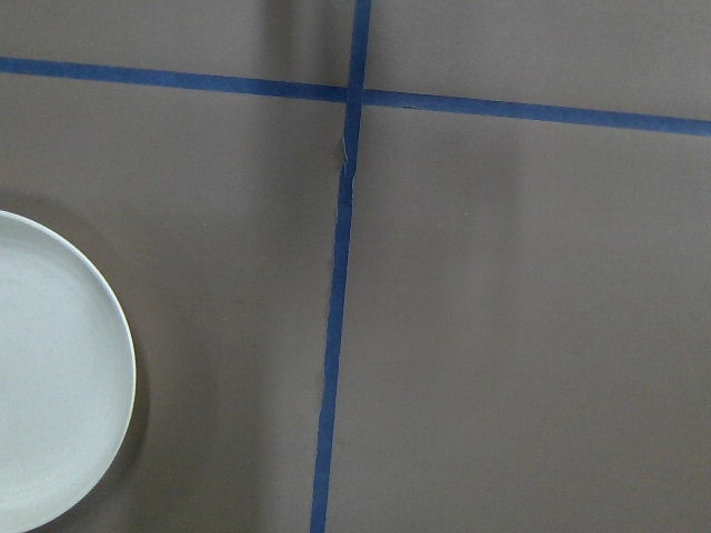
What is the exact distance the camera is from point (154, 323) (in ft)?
1.089

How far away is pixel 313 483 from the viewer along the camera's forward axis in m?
0.338

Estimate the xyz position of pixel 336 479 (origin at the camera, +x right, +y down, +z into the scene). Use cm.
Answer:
(-1.3, 14.2, 33.8)

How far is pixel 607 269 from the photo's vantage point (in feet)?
1.102

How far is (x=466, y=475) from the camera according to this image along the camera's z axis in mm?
340

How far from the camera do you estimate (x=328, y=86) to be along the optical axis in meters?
0.326

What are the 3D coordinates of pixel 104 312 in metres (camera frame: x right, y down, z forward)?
(-0.158, 0.030, 0.323)

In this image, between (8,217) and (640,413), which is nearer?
(8,217)

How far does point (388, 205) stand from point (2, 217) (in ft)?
0.786

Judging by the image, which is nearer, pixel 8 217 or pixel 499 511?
pixel 8 217

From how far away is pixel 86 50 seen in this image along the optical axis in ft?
1.055

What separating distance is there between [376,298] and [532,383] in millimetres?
118

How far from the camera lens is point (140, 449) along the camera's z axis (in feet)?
1.104

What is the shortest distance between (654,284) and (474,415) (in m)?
0.147

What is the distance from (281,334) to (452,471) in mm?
145

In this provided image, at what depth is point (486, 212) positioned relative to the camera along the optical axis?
332mm

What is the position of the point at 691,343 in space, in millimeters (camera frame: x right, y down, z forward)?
(223, 53, 340)

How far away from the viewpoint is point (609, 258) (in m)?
0.336

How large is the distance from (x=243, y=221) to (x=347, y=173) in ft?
0.240

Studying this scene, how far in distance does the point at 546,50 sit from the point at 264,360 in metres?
0.270
